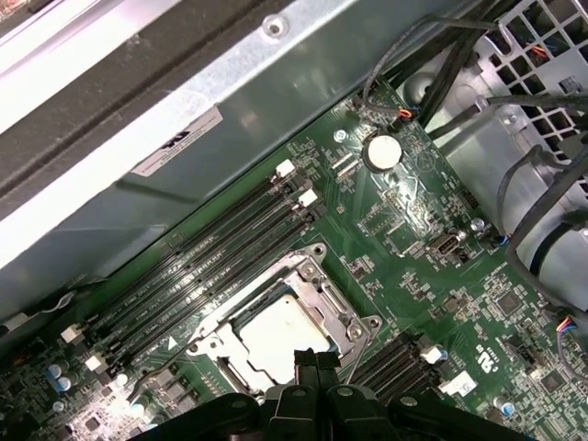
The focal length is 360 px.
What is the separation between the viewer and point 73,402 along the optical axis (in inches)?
8.35

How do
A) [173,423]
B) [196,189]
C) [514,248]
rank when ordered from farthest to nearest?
[514,248] → [196,189] → [173,423]

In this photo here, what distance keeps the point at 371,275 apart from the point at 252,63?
0.569 ft

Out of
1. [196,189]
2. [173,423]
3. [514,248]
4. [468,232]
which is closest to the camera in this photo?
[173,423]

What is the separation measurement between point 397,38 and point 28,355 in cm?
26.7

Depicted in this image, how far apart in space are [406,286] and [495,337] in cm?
6.7

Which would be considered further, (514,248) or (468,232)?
(468,232)

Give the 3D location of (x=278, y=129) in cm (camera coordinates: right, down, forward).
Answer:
(-0.8, -4.9, 18.4)

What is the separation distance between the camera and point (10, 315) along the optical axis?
0.161m

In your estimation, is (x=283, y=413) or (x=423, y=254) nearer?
(x=283, y=413)

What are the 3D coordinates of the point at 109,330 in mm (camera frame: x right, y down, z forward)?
(-107, 61, 210)

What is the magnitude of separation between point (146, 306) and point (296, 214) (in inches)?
4.06

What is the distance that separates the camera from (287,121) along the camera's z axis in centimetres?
18.2

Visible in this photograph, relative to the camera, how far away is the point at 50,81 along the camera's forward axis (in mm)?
230

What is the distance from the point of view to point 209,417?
0.096m

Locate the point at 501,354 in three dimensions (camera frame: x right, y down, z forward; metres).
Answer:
(0.130, 0.081, 0.226)

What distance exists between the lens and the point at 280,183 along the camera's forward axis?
0.212 meters

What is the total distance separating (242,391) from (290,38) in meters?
0.200

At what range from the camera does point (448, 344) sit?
8.83 inches

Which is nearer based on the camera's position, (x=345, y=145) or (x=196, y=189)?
(x=196, y=189)

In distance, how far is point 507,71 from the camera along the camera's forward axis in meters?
0.220

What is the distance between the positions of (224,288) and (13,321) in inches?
4.01

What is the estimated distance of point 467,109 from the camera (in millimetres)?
237
